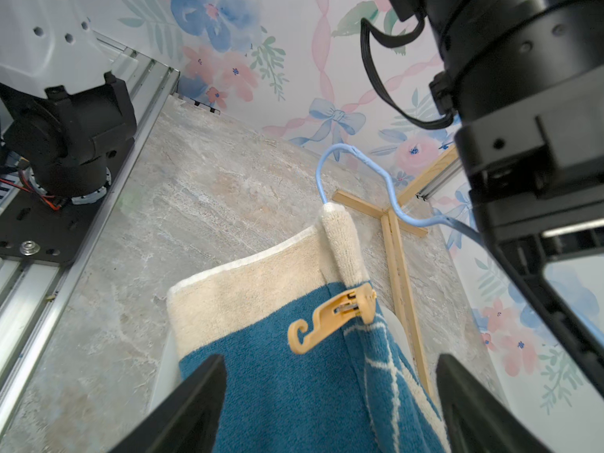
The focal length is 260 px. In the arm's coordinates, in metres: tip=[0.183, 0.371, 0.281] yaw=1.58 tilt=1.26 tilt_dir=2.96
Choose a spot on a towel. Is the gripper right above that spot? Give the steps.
Towel: pixel (284, 389)
Going straight down, the gripper lands at: (243, 413)
Error right in the image ~ 0.022 m
Error up in the image ~ 0.014 m
Image right, in the arm's axes = (cos(yaw), sin(yaw)) = (cos(1.58), sin(1.58)) = (-0.009, 1.000)
Image up, in the arm's axes = (-sin(yaw), cos(yaw)) = (-1.000, -0.009)
Move = error right * image right + error up * image up = 0.022 * (-0.009, 1.000) + 0.014 * (-1.000, -0.009) = (-0.014, 0.022) m
Goal = tip + move = (0.183, 0.371) + (-0.014, 0.022) = (0.169, 0.393) m
Distance to move = sqrt((-0.014)**2 + 0.022**2) = 0.026 m
Lined up (within 0.02 m)? 0.026 >= 0.02, so no
